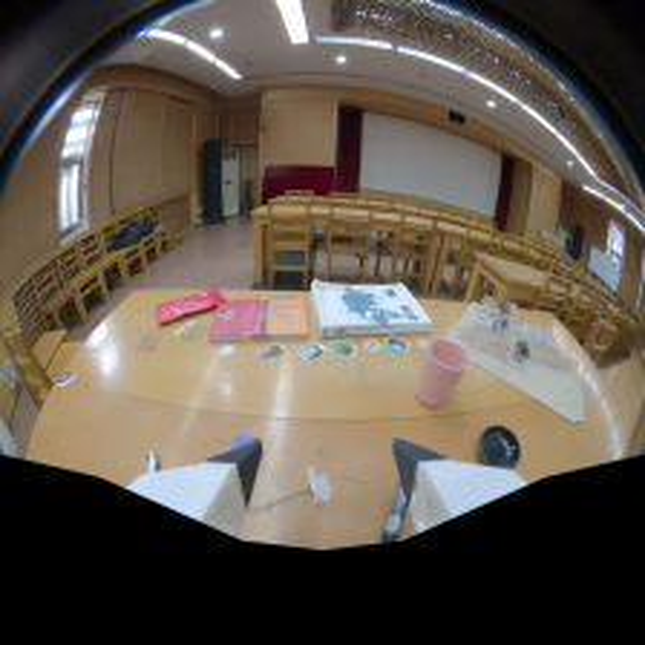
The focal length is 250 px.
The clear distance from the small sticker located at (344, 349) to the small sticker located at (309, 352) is 0.5 inches.
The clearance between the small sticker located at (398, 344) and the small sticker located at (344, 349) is 2.8 inches.
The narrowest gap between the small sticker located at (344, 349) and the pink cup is 5.8 inches.
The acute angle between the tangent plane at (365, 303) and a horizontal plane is 1 deg.
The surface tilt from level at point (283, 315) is 1 deg.
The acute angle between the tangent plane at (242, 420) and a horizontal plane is 0 deg.
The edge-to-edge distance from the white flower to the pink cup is 8.4 inches.
